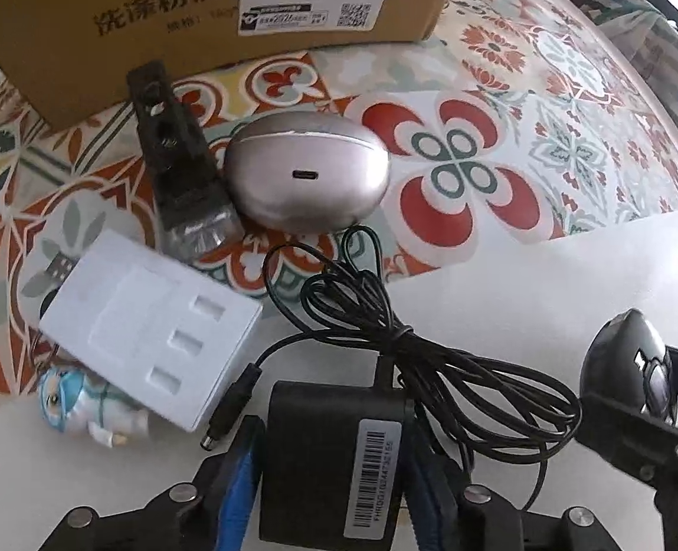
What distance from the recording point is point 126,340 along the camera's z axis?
10.2 centimetres

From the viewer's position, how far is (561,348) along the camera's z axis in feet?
0.459

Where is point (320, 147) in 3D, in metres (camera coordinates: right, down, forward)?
(-0.006, -0.045, 0.122)

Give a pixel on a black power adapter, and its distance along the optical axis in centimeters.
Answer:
(316, 465), 8.9 centimeters

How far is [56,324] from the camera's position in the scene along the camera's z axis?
9.9 cm

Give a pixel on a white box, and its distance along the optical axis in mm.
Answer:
(157, 335), 105 mm

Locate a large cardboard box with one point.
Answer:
(192, 5)

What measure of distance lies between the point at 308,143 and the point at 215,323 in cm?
6.9

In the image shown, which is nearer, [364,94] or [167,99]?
[167,99]

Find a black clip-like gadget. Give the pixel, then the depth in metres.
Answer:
[180, 170], 0.123 metres

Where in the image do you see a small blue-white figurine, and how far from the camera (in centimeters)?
[86,409], 9.2 centimeters

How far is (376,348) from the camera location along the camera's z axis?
0.114 meters

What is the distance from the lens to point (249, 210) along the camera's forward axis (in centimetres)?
12.2

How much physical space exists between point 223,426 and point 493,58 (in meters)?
0.266

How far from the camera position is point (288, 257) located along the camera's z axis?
0.455ft

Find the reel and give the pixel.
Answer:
[623,358]

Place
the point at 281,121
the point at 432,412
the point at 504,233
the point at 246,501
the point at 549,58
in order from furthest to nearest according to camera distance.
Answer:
the point at 549,58
the point at 504,233
the point at 281,121
the point at 432,412
the point at 246,501

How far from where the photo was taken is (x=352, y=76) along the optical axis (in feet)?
0.578

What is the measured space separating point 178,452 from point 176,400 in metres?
0.031

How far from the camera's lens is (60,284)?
0.352ft

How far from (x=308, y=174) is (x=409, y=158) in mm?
63

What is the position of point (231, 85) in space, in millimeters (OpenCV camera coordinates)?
(-54, -102, 167)

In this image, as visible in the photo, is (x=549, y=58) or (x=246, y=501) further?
(x=549, y=58)
